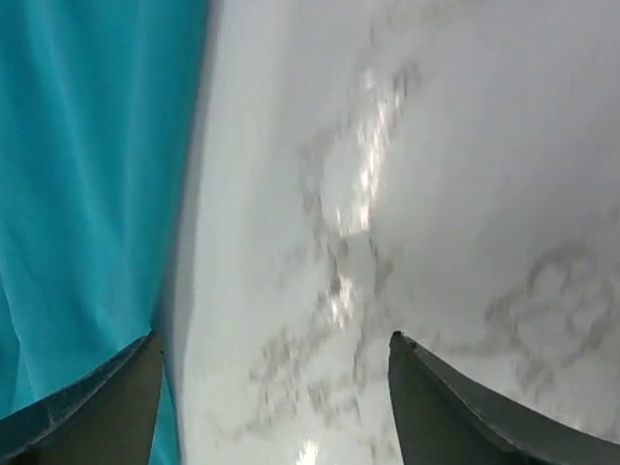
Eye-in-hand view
Prompt: Estimate the camera's range to the spot at pixel column 355, row 148.
Response: 17.2 cm

Prompt: Is the spot at pixel column 514, row 419 nearer the camera than the spot at pixel column 457, row 222 is? (Y/N)
Response: Y

Prompt: Guess how far the spot at pixel column 488, row 436 is from the lens.
Response: 8.1 cm

Prompt: please estimate depth for the spot at pixel column 7, row 281
Response: 24.2 cm

